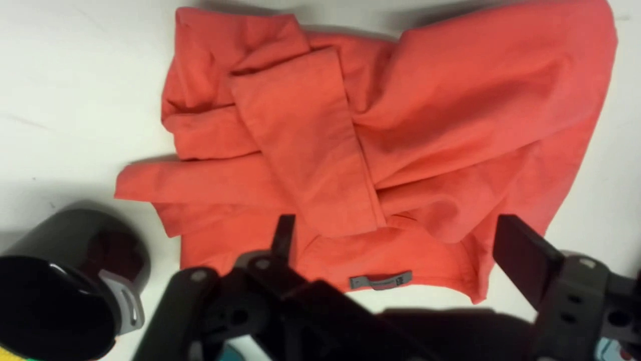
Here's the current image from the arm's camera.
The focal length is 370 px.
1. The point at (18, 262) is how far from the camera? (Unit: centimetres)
32.9cm
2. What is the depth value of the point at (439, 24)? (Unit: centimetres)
26.9cm
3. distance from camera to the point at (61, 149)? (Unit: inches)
12.7in
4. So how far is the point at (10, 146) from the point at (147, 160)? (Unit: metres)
0.113m
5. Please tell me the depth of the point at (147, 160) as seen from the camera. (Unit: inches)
13.0in
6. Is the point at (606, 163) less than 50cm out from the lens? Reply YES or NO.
YES
